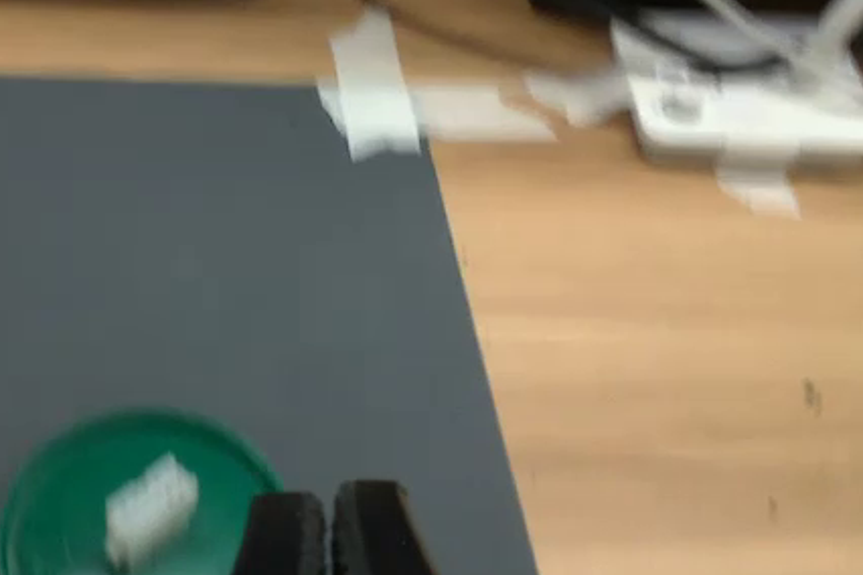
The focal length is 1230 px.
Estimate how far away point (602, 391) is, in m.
0.42
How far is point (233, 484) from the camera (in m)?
0.38
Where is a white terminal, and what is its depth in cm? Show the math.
Pixel: (148, 513)
Endpoints: (105, 546), (193, 477)
Apparent size = sqrt((193 - 105)^2 + (546 - 477)^2) = 112 px
Actual size: about 3.3 cm
Distance from the camera = focal length * actual size / apparent size = 1230 * 3.3 / 112 = 36.2 cm
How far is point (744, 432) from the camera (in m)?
0.42
